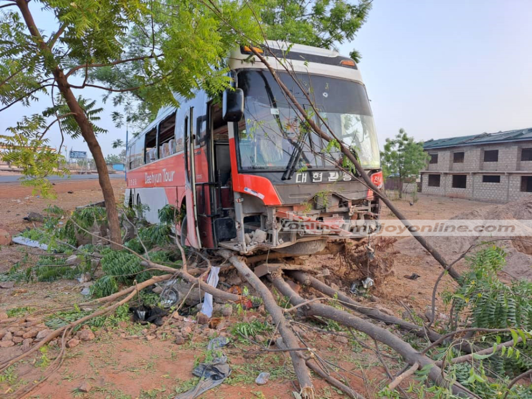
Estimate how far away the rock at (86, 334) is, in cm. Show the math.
Opposite edges: (76, 335), (94, 335)
Physical size: about 20.0 cm
Size in pixels = 94 - 76 = 18 px
Focal length: about 340 px
Depth = focal length * physical size / size in pixels = 340 * 20.0 / 18 = 377.8 cm
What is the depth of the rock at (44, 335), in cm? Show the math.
Opposite edges: (36, 340), (51, 331)
Physical size: about 18.7 cm
Size in pixels = sqrt((51 - 36)^2 + (340 - 331)^2) = 17 px
Depth = focal length * physical size / size in pixels = 340 * 18.7 / 17 = 374.0 cm
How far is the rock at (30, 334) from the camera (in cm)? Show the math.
Opposite edges: (22, 335), (37, 333)
Physical size: about 16.5 cm
Size in pixels = sqrt((37 - 22)^2 + (335 - 333)^2) = 15 px
Depth = focal length * physical size / size in pixels = 340 * 16.5 / 15 = 374.0 cm
